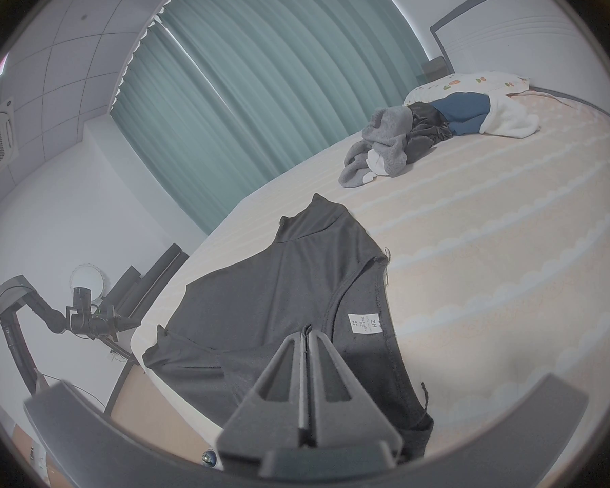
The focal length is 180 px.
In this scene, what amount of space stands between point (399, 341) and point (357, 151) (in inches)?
18.55

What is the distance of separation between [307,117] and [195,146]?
1.276 m

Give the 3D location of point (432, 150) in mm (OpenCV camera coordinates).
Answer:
(299, -217, 326)

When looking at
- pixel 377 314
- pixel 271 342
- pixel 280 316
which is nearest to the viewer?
pixel 377 314

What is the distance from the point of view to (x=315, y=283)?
23.5 cm

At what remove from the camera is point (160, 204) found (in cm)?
194.1

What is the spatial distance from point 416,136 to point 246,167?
174.0 centimetres

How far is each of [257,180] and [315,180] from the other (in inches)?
53.49

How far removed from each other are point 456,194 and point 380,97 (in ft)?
4.890

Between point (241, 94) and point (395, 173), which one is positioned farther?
point (241, 94)

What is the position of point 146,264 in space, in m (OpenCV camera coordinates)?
(-2.002, 0.266, 1.737)

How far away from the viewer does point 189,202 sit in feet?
6.987

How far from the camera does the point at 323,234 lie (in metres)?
0.314

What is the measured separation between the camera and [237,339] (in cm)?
23.1

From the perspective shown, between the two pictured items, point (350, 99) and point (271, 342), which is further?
point (350, 99)

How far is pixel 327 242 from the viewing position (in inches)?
11.34

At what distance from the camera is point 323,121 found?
1.313 metres

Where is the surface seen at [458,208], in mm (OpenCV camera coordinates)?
(203, -46, 185)

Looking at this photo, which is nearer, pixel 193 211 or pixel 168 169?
pixel 168 169

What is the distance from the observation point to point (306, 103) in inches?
48.78

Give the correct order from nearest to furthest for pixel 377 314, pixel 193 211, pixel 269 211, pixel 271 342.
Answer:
1. pixel 377 314
2. pixel 271 342
3. pixel 269 211
4. pixel 193 211

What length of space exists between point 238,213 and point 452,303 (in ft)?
3.767

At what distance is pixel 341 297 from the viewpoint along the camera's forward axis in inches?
7.75
